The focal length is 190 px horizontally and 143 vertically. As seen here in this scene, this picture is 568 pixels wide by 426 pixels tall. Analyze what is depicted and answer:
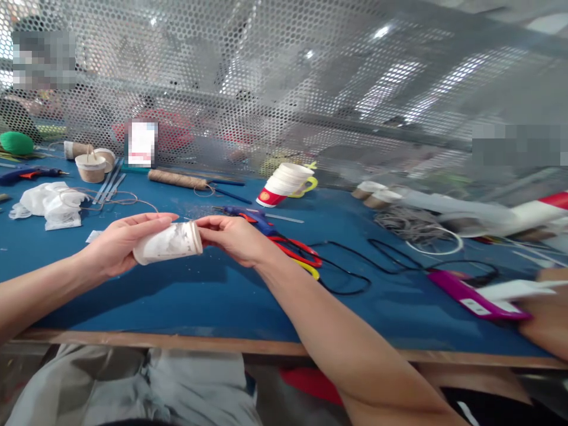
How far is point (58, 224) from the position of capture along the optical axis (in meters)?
0.182

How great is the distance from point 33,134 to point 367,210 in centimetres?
107.9

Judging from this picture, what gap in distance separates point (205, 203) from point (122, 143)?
36.3 centimetres

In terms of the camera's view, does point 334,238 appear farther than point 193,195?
Yes

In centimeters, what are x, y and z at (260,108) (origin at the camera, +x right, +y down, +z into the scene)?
(-20.8, -157.5, 234.5)

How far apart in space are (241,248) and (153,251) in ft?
0.344

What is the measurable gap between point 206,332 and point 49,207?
0.340m

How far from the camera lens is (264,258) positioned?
23.9 centimetres

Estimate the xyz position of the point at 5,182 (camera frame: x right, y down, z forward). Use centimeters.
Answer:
(-50.5, -8.3, 15.9)

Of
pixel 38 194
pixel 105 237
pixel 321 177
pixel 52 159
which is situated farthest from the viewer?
pixel 321 177

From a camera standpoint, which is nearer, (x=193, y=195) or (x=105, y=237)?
(x=105, y=237)

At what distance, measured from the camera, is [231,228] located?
0.251 m

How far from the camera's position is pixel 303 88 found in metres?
2.478

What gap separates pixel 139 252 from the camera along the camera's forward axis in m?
0.166

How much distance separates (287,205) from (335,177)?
439mm

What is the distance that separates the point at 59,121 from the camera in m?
0.285

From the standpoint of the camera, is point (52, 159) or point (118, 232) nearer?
point (118, 232)

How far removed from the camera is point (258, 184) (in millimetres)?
694

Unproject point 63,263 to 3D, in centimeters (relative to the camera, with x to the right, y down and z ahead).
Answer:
(-18.2, 6.7, 10.3)

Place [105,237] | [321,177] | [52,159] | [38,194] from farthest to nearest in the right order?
1. [321,177]
2. [52,159]
3. [38,194]
4. [105,237]

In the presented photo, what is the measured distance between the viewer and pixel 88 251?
0.121m

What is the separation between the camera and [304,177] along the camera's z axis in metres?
0.531

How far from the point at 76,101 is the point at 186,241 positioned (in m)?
0.566
